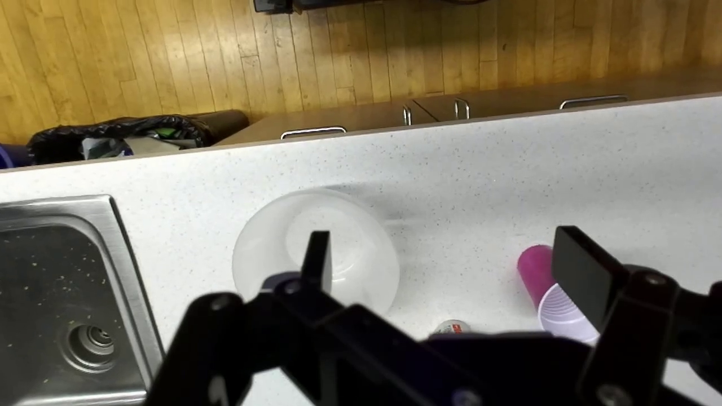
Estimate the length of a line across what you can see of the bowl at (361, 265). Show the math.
Physical size ≈ 20.6 cm
Edge pixels: (238, 237), (397, 257)
Size in pixels = √((397 - 238)² + (257 - 237)²) = 160 px
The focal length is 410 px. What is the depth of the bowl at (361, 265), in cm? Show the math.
Distance = focal length × physical size / size in pixels = 410 × 20.6 / 160 = 52.8 cm
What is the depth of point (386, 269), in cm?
57.0
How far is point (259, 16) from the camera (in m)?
1.30
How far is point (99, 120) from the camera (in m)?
1.41
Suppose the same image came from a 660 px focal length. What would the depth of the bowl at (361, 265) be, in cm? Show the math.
Distance = focal length × physical size / size in pixels = 660 × 20.6 / 160 = 85.0 cm
